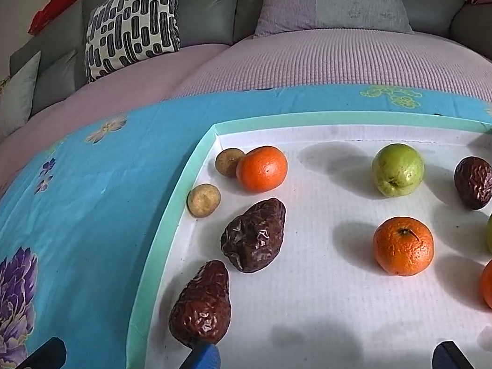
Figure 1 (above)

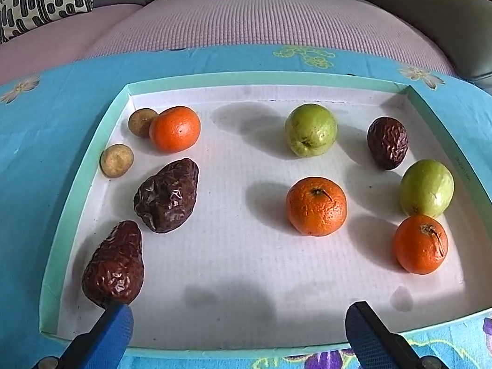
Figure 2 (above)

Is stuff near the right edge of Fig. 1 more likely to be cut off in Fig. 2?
no

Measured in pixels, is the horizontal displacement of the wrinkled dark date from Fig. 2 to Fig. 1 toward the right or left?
right

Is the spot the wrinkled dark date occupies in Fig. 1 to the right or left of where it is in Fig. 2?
right

